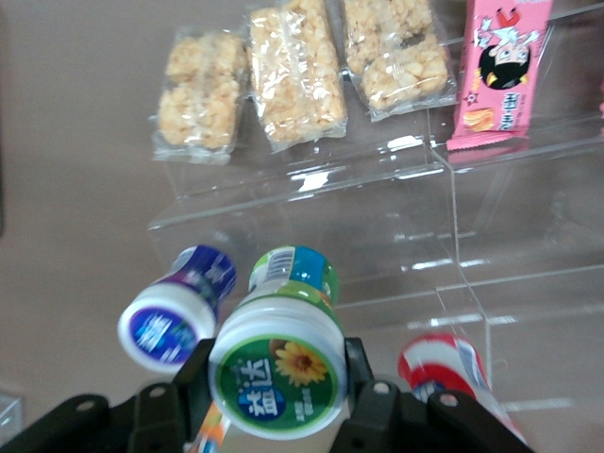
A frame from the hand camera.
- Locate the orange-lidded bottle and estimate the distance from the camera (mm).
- I can't find the orange-lidded bottle in this picture.
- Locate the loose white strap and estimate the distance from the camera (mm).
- I don't see any loose white strap in this image.
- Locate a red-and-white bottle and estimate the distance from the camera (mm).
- (450, 371), 198 mm
